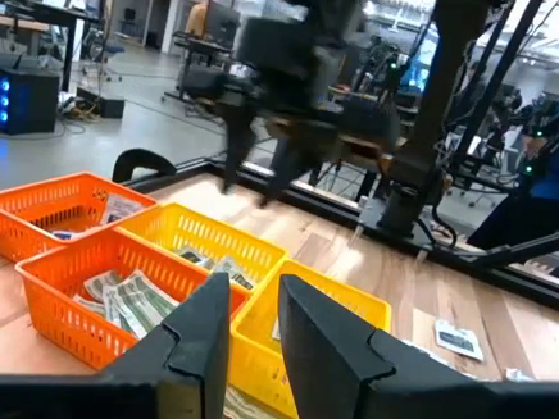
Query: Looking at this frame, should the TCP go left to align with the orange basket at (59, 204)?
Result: yes
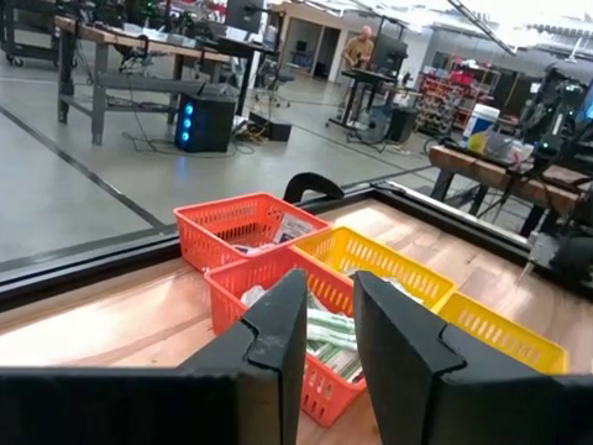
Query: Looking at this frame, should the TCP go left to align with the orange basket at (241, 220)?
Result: yes
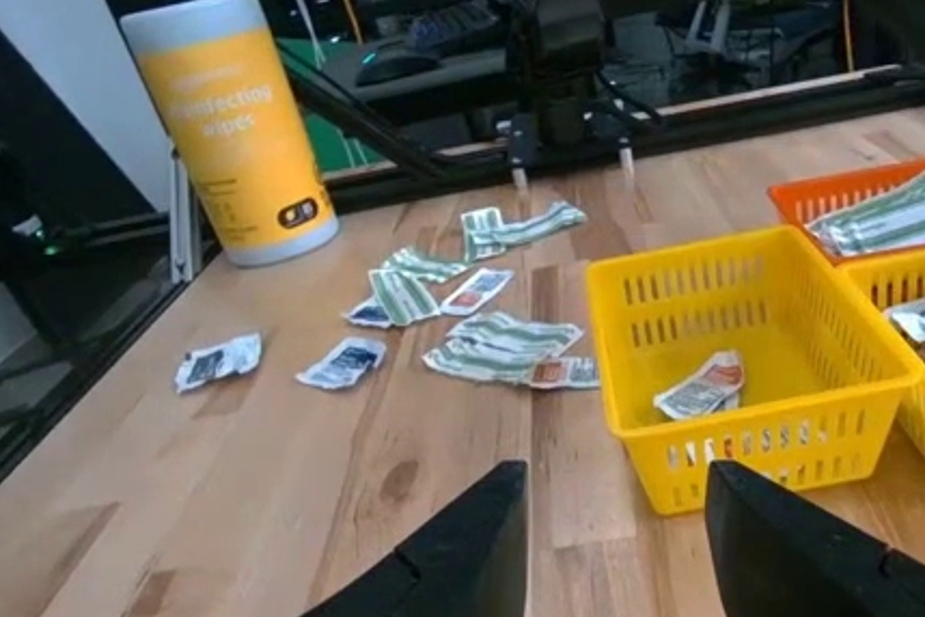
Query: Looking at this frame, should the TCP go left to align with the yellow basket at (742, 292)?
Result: no
